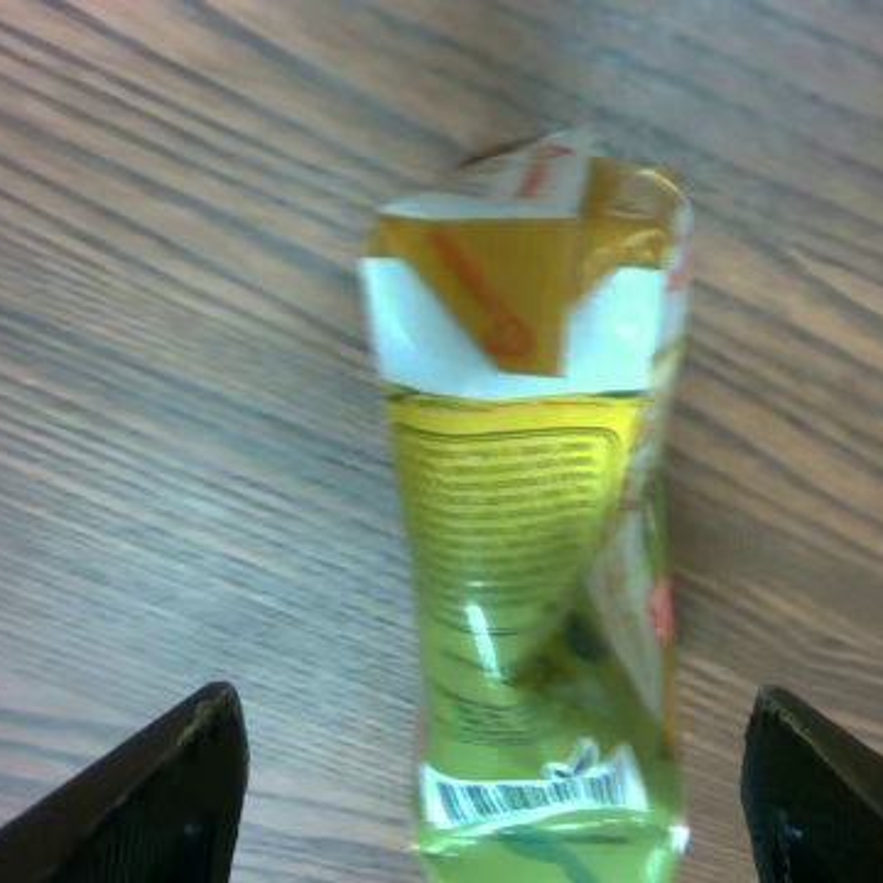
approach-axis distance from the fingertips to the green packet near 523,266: 23 mm
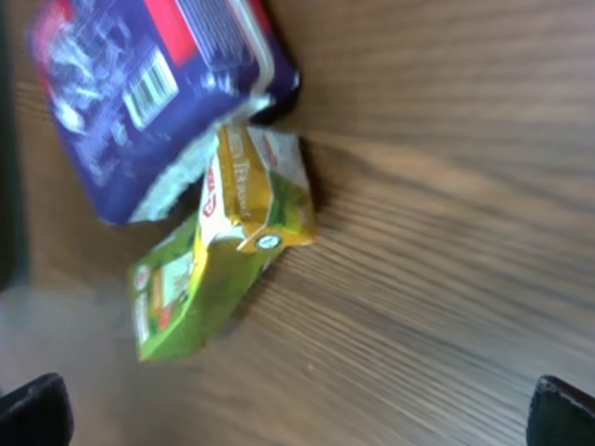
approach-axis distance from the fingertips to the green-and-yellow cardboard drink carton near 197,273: 100 mm
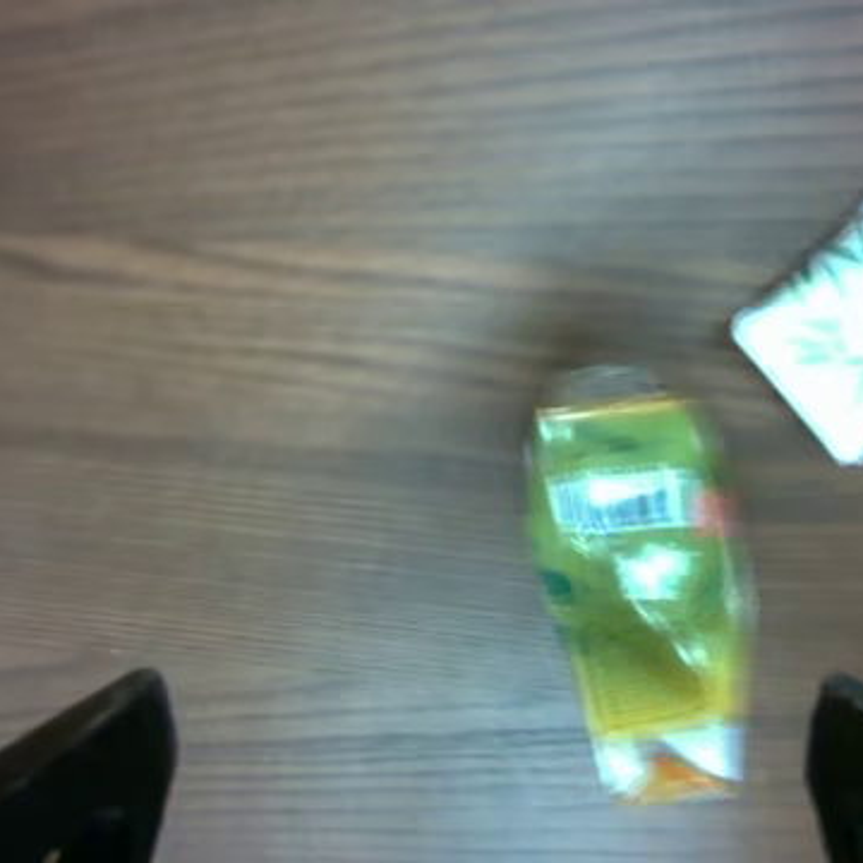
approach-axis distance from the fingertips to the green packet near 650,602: 112 mm
